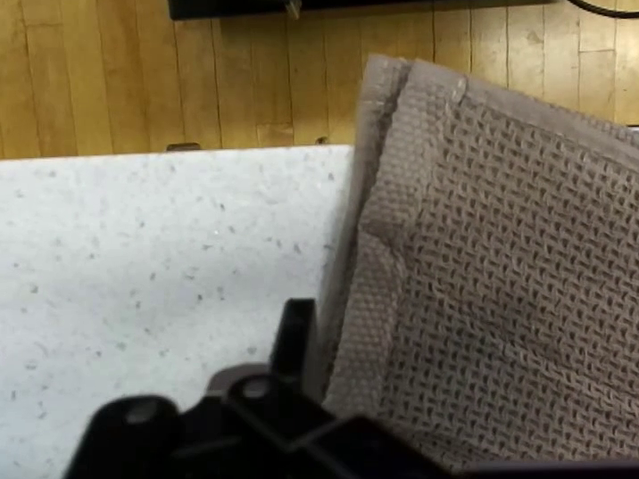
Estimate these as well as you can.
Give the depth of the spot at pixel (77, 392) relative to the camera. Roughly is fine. 23 centimeters
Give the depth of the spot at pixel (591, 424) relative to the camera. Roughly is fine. 22 centimeters
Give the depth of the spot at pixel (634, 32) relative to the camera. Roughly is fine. 100 centimeters
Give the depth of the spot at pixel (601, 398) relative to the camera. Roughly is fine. 22 centimeters
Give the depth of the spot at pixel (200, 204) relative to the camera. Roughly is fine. 22 centimeters
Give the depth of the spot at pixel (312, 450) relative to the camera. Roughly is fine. 9 centimeters
